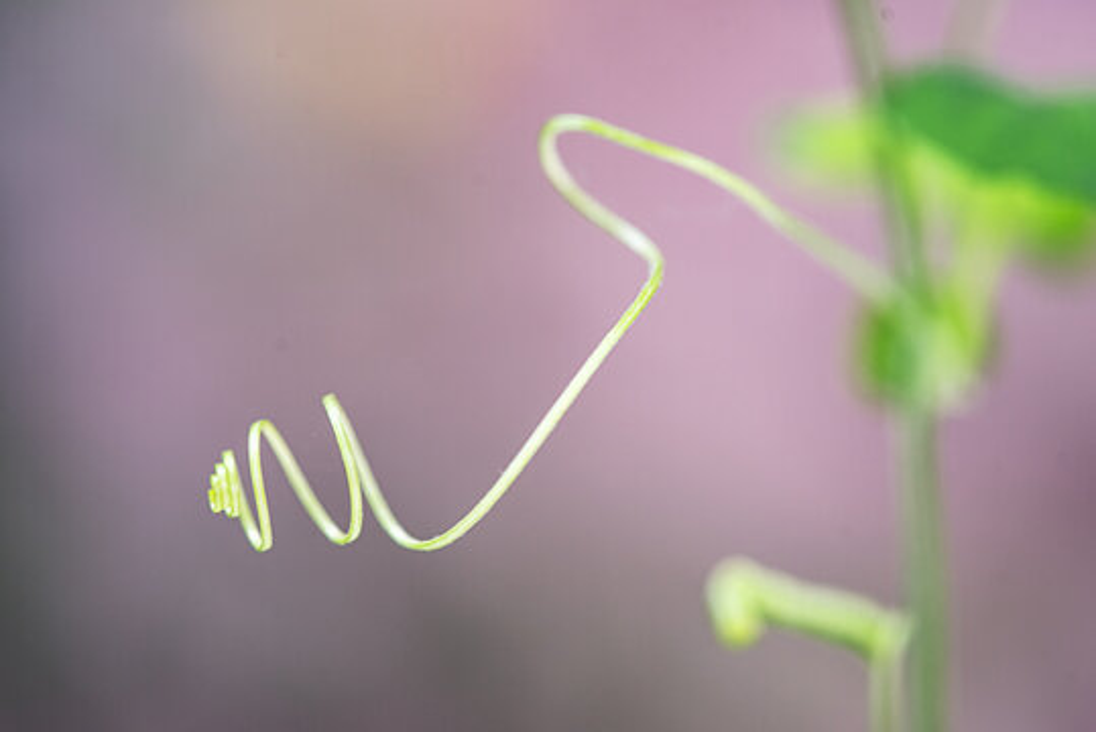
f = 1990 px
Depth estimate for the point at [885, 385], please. 20.8 cm
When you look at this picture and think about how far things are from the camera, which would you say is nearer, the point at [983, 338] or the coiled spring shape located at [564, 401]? The coiled spring shape located at [564, 401]
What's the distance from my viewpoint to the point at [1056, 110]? 18.5 cm
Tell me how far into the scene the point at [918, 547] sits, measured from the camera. 18.9 cm
